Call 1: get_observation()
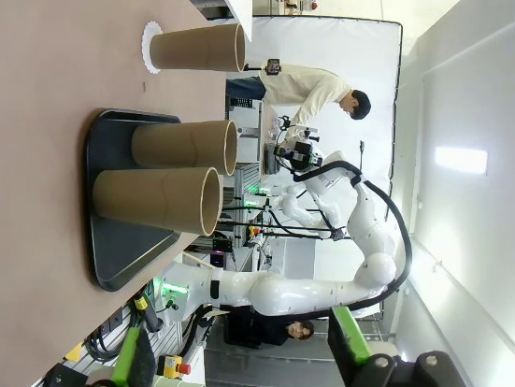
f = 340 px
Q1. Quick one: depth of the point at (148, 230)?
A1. 58.8 cm

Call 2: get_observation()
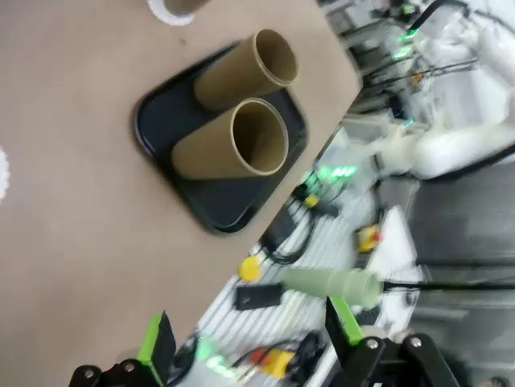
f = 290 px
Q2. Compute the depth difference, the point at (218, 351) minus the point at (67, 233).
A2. 29.8 cm

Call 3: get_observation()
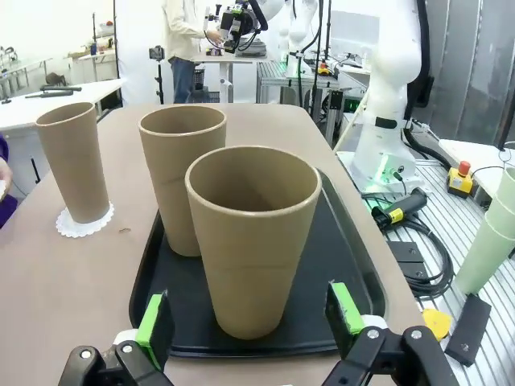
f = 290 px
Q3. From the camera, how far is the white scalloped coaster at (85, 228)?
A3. 36.6 cm

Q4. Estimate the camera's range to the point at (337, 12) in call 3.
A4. 184.9 cm

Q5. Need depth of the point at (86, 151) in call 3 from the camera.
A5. 32.2 cm

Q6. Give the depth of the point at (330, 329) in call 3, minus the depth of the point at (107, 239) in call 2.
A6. -9.1 cm

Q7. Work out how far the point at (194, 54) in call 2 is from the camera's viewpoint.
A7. 44.7 cm

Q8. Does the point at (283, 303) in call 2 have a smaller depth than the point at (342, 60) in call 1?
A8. yes

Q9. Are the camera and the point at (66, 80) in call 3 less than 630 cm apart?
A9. yes

